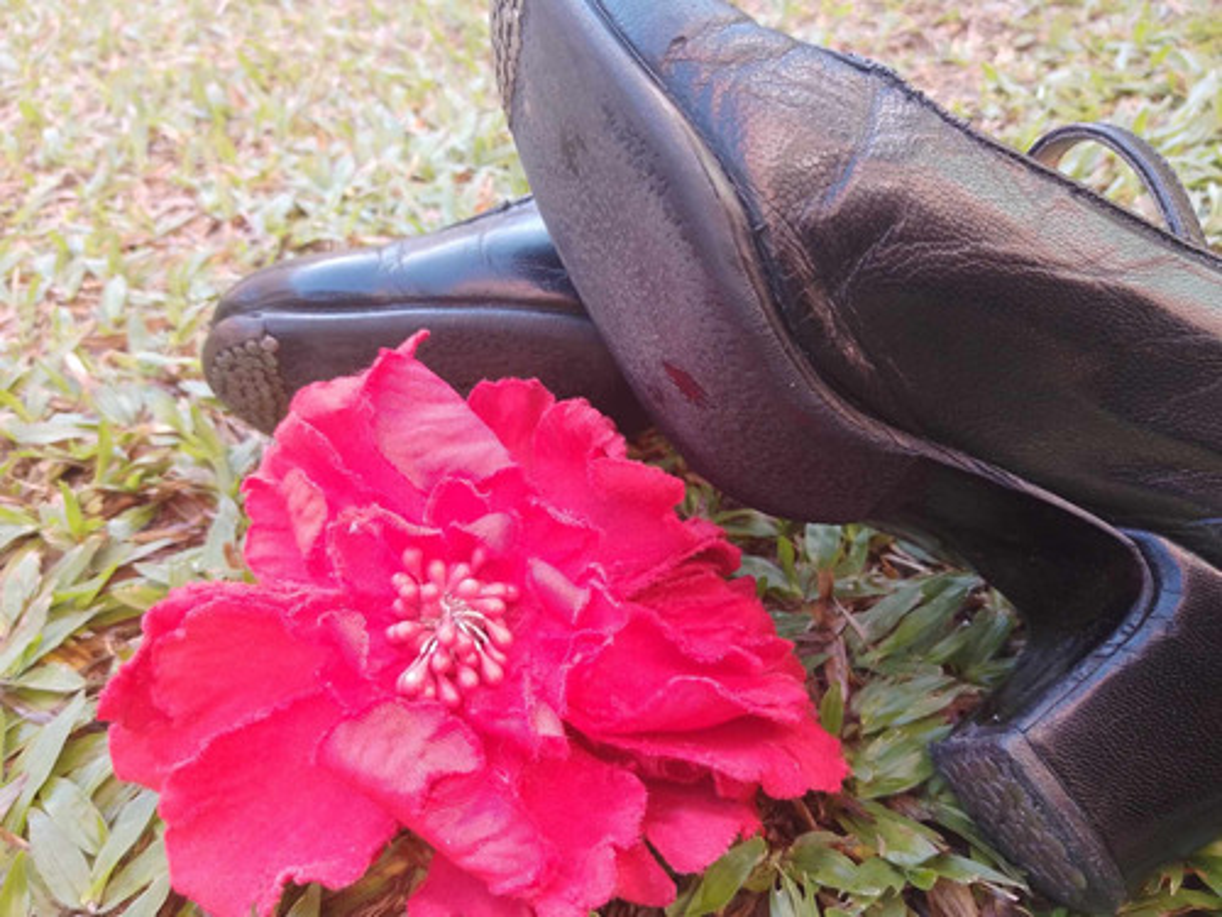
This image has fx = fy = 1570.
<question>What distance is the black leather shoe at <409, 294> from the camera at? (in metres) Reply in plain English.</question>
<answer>Approximately 0.392 m.</answer>
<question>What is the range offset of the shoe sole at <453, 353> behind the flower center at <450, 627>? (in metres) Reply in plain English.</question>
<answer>That's about 0.078 m.</answer>
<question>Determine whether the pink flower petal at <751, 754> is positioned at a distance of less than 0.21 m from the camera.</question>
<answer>No</answer>
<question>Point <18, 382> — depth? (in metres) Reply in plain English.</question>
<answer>0.447 m.</answer>
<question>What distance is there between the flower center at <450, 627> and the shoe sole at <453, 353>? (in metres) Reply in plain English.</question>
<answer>Straight line: 0.098 m.</answer>
